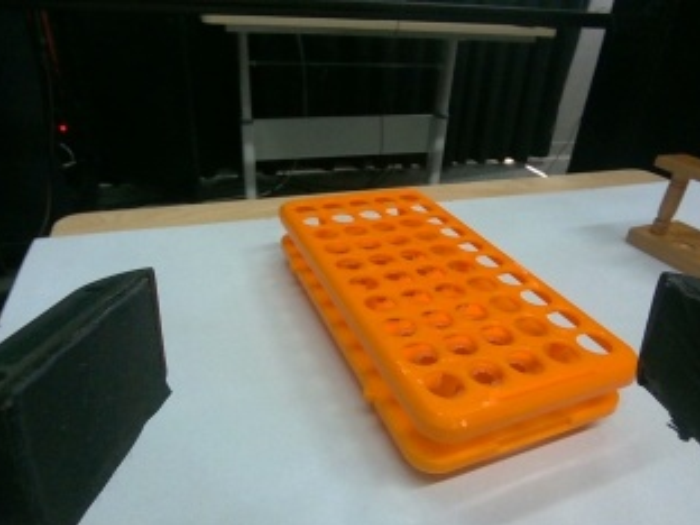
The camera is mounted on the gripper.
(1) From end to end, how long is the orange rack at [492, 369] (millimetres)?
Solution: approximately 218 mm
(2) what is distance between the orange rack at [492, 369] and the wooden rack at [692, 250]
(in millimetres)
Solution: approximately 315 mm
(3) In this picture, how far from the camera is the orange rack at [492, 369] (millimetres)?
Solution: approximately 232 mm
(4) Range to the wooden rack at [692, 250] (millimetres)?
Solution: approximately 431 mm
